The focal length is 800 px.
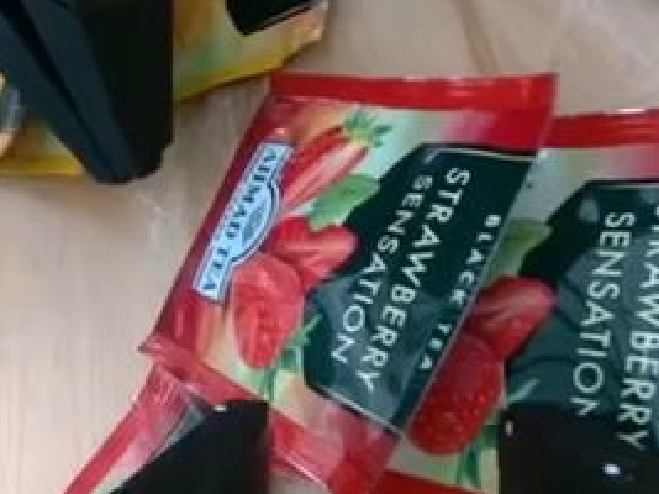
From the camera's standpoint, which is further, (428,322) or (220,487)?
(428,322)

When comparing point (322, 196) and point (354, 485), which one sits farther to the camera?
point (322, 196)

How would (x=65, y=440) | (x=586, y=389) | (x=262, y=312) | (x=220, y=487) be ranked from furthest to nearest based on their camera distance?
(x=65, y=440) > (x=262, y=312) > (x=586, y=389) > (x=220, y=487)

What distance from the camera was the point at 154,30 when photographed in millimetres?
151

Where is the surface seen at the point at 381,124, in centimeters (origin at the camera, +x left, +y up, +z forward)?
(-0.8, 2.0, 13.3)

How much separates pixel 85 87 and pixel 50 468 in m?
0.08

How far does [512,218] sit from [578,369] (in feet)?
0.08

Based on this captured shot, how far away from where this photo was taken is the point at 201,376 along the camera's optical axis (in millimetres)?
141

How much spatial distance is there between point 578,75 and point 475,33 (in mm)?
22

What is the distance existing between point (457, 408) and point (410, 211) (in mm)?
30

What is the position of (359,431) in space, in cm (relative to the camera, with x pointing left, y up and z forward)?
(-0.4, -2.6, 11.2)

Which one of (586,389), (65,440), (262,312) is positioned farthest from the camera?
(65,440)

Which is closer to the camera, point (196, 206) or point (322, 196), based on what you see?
point (322, 196)

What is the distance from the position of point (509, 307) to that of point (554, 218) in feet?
0.05

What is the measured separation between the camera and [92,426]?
166 mm

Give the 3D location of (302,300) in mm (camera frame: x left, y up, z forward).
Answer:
(4, -8, 126)

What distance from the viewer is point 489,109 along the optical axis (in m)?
0.12

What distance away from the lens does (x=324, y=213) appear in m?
0.13

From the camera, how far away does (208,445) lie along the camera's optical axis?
0.280ft

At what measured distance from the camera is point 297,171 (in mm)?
140

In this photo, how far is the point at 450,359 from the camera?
0.12 metres

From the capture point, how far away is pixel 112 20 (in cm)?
14.4
